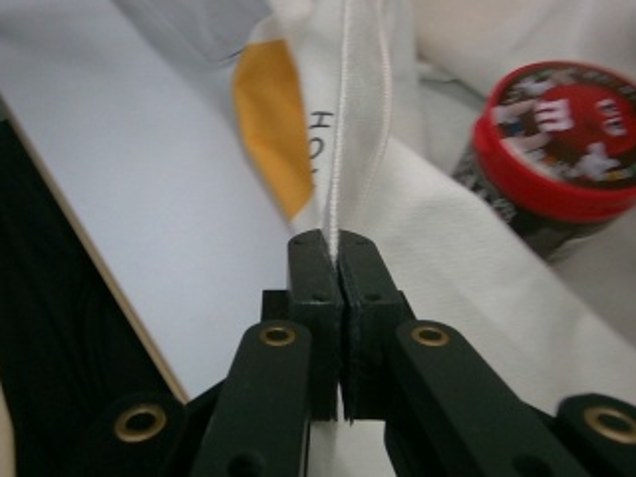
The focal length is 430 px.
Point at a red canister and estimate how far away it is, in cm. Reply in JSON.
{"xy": [573, 152], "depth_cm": 14.4}
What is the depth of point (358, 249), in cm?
10.0
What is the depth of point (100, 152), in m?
0.252
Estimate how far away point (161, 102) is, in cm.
26.8
